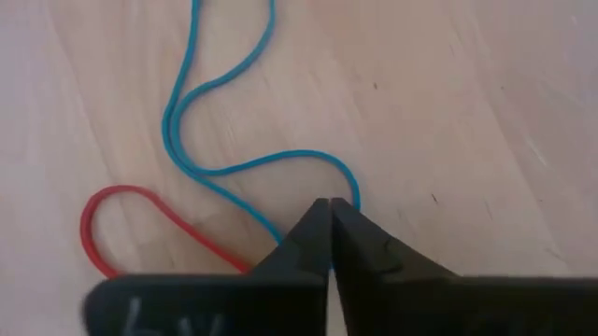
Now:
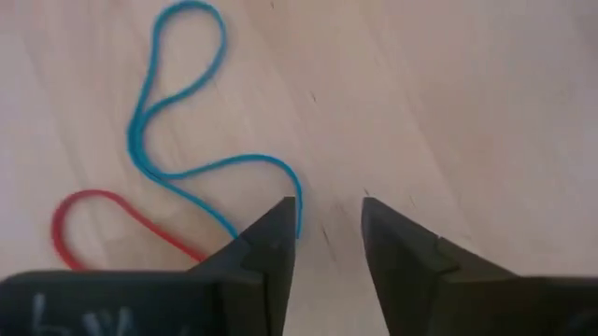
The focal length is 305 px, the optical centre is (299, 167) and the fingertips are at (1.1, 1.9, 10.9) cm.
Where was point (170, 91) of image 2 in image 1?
[210, 75]
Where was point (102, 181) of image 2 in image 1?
[134, 176]
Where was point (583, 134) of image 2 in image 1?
out of view
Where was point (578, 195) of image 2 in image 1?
out of view
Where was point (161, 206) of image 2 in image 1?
[198, 206]
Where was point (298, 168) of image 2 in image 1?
[354, 166]
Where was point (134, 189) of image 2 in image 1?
[168, 186]
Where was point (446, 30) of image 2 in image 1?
out of view
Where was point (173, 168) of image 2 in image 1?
[212, 163]
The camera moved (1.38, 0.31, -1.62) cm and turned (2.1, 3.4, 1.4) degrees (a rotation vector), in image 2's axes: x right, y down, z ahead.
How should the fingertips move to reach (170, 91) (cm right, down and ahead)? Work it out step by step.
Same point in image 1: (210, 75)
Lens distortion: small
Corrected for the turn = (210, 75) rotated by (-2.1, -3.4, -1.4) degrees = (189, 88)
Disparity in x = 189 − 170 = 19 px
Pixels from centre = 189 − 299 = -110 px
Depth = (focal length × move right − pixels from centre × move ahead) / disparity = (305 × 1.38 − (-110) × (-1.62)) / 19 = (420.9 − 178.2) / 19 = 242.7 / 19 = 12.8 cm
Right of the camera = (x − centre x) × depth / focal length = (170 − 299) × 12.8 / 305 = -5.4 cm
Down from the camera = (y − centre y) × depth / focal length = (91 − 167) × 12.8 / 305 = -3.2 cm
Offset = (right, down, depth) − fingertips = (-5.4, -3.2, 12.8) − (1.1, 1.9, 10.9) = (-6.5, -5.1, 1.9) cm
Is that point where the fingertips would close? no
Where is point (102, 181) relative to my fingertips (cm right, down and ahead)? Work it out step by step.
Same point in image 1: (134, 176)
Lens distortion: small
Corrected for the turn = (134, 176) rotated by (-2.1, -3.4, -1.4) degrees = (110, 192)
Disparity in y = 192 − 181 = 11 px
Pixels from centre = 192 − 167 = 25 px
Depth = (focal length × move down − pixels from centre × move ahead) / disparity = (305 × 0.31 − 25 × (-1.62)) / 11 = (94.55 − (-40.5)) / 11 = 135.05 / 11 = 12.3 cm
Right of the camera = (x − centre x) × depth / focal length = (102 − 299) × 12.3 / 305 = -7.9 cm
Down from the camera = (y − centre y) × depth / focal length = (181 − 167) × 12.3 / 305 = 0.6 cm
Offset = (right, down, depth) − fingertips = (-7.9, 0.6, 12.3) − (1.1, 1.9, 10.9) = (-9.0, -1.3, 1.4) cm
Is that point where the fingertips would close? no
